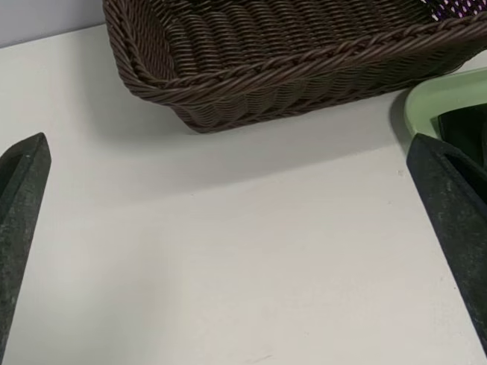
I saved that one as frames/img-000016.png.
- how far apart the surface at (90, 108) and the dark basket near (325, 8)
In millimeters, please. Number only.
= 232
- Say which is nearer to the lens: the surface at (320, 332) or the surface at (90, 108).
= surface at (320, 332)
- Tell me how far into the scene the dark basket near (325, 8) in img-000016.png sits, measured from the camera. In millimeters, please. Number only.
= 445
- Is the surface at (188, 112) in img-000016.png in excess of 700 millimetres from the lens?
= nope
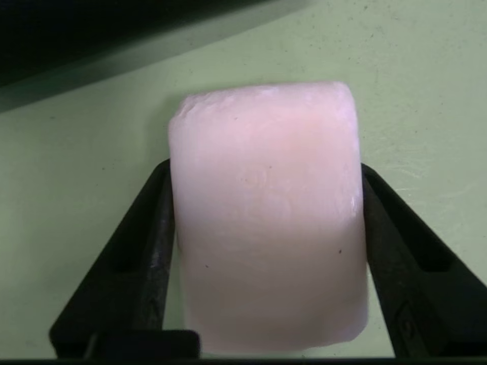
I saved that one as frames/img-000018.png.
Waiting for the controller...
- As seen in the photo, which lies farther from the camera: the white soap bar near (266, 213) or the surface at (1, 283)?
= surface at (1, 283)
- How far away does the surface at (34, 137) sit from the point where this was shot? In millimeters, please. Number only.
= 118
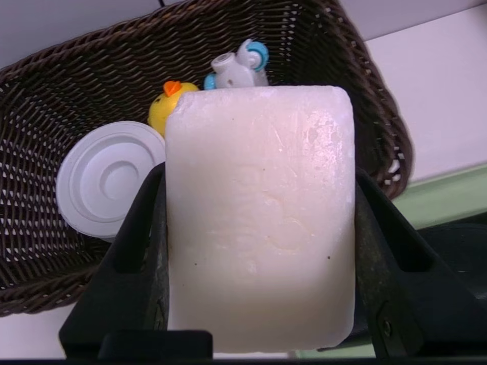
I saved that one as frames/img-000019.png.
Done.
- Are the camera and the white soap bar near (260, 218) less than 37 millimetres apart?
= nope
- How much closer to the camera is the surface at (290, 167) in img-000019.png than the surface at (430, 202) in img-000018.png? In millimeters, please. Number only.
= 35
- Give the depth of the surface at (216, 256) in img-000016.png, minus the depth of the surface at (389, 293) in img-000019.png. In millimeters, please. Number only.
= 270
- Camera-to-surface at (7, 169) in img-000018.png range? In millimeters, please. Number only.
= 119
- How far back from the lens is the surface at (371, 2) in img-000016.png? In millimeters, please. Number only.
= 441
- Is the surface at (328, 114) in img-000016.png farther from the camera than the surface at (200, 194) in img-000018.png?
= yep
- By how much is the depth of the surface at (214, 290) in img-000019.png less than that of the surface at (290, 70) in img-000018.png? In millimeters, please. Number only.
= 26
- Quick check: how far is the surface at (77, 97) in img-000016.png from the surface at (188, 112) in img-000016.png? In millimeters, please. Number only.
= 135
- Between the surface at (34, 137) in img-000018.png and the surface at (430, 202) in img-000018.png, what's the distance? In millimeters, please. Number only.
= 152
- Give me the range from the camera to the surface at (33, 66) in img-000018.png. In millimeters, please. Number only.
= 112
